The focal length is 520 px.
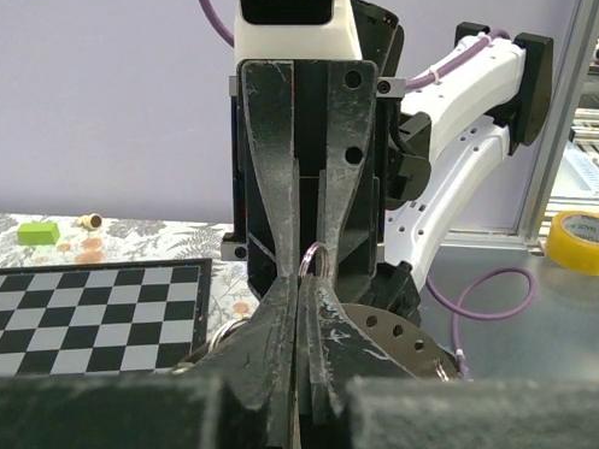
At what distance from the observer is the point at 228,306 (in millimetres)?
663

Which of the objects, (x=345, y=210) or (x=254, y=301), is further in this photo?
(x=254, y=301)

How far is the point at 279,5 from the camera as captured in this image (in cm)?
22.2

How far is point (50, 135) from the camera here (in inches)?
31.54

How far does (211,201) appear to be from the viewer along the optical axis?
0.837m

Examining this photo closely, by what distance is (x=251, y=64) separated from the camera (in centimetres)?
21.6

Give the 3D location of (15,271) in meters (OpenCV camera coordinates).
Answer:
(-0.374, 0.062, 0.688)

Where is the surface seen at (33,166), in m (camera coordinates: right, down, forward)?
(-0.423, -0.092, 0.831)

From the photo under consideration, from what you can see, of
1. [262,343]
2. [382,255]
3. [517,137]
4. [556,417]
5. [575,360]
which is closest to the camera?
[556,417]

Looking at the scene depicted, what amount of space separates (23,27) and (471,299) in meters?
0.714

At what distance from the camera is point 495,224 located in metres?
0.804

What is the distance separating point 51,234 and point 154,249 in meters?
0.162

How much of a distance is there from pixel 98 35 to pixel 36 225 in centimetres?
29.5

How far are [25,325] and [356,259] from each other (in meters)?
0.510

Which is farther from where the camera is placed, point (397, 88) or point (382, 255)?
point (382, 255)

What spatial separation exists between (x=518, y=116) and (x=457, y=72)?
0.378 ft

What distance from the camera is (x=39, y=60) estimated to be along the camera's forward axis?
74.2cm

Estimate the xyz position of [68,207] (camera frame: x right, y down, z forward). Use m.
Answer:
(-0.383, -0.028, 0.865)

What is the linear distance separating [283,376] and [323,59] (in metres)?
0.171

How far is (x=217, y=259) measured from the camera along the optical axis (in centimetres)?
74.7

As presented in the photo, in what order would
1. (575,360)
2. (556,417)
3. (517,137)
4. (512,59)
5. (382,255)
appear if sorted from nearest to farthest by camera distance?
1. (556,417)
2. (382,255)
3. (512,59)
4. (517,137)
5. (575,360)

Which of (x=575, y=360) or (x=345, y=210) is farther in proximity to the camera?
(x=575, y=360)

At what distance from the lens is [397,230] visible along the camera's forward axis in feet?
1.631
